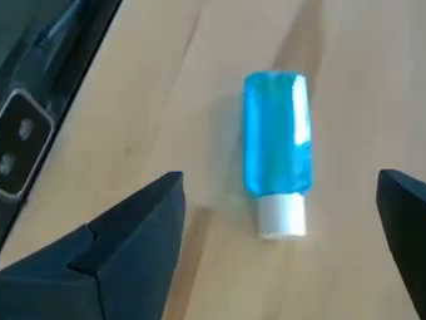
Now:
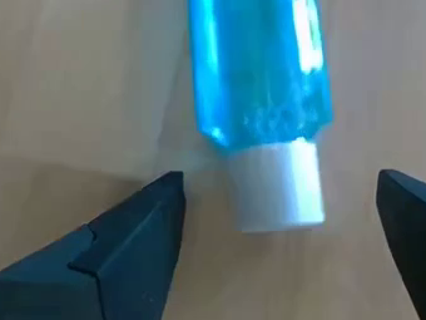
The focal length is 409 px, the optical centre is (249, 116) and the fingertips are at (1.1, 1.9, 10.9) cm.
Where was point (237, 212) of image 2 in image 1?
[257, 229]
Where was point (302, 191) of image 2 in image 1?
[294, 219]
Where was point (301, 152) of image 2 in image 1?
[295, 200]
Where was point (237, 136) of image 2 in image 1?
[263, 189]
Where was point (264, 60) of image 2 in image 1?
[281, 152]
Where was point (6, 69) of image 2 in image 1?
[144, 143]
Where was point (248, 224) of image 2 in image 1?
[262, 235]
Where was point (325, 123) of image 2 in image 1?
[309, 187]
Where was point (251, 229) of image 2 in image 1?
[263, 238]
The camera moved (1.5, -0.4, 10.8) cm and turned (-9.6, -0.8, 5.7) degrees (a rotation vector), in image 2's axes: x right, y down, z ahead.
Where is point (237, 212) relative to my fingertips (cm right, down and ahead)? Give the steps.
Match in image 1: (257, 229)
Lens distortion: small
With the camera's turn undone = (257, 229) rotated by (9.6, 0.8, -5.7) degrees = (270, 156)
Disparity in y = 156 - 212 = -56 px
Pixels from centre = 156 - 116 = 40 px
Depth = (focal length · move down - pixels from centre · move ahead) / disparity = (409 · (-0.4) - 40 · 10.8) / (-56) = (-163.6 - 432) / (-56) = -595.6 / (-56) = 10.6 cm
Right of the camera = (x - centre x) · depth / focal length = (237 - 249) · 10.6 / 409 = -0.3 cm
Down from the camera = (y - centre y) · depth / focal length = (212 - 116) · 10.6 / 409 = 2.5 cm
Offset = (right, down, depth) - fingertips = (-0.3, 2.5, 10.6) - (1.1, 1.9, 10.9) = (-1.4, 0.6, -0.3) cm
Between the fingers? yes
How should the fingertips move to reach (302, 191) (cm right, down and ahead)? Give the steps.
Match in image 1: (294, 219)
Lens distortion: small
With the camera's turn undone = (294, 219) rotated by (9.6, 0.8, -5.7) degrees = (305, 144)
Disparity in y = 144 - 191 = -47 px
Pixels from centre = 144 - 116 = 28 px
Depth = (focal length · move down - pixels from centre · move ahead) / disparity = (409 · (-0.4) - 28 · 10.8) / (-47) = (-163.6 - 302.4) / (-47) = -466 / (-47) = 9.9 cm
Right of the camera = (x - centre x) · depth / focal length = (302 - 249) · 9.9 / 409 = 1.3 cm
Down from the camera = (y - centre y) · depth / focal length = (191 - 116) · 9.9 / 409 = 1.8 cm
Offset = (right, down, depth) - fingertips = (1.3, 1.8, 9.9) - (1.1, 1.9, 10.9) = (0.2, -0.1, -1.0) cm
Between the fingers? yes
